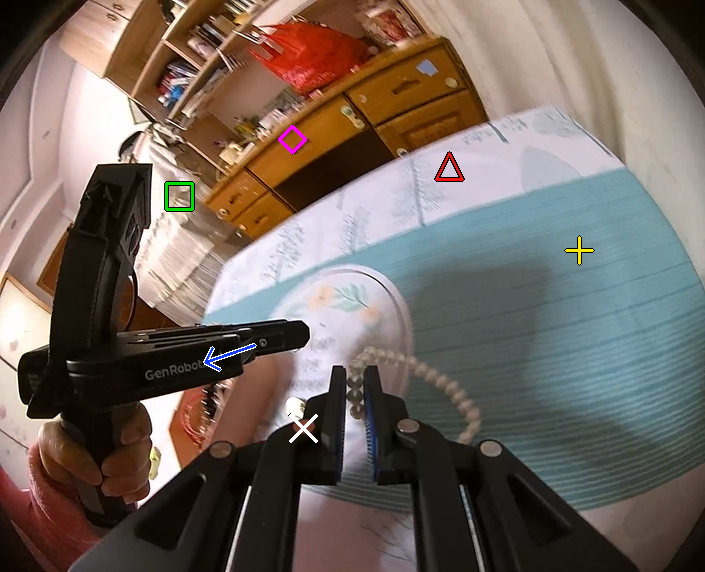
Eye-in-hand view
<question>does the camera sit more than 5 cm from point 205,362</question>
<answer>yep</answer>
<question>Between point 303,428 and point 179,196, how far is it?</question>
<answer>The real-world distance between point 179,196 and point 303,428 is approximately 146.0 cm.</answer>
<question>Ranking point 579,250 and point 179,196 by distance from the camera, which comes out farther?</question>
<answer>From the camera's viewpoint, the farther of point 579,250 and point 179,196 is point 179,196.</answer>
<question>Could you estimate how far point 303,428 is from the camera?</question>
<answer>From the viewpoint of this photo, point 303,428 is 7.6 cm away.</answer>
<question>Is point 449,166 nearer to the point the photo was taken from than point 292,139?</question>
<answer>yep</answer>
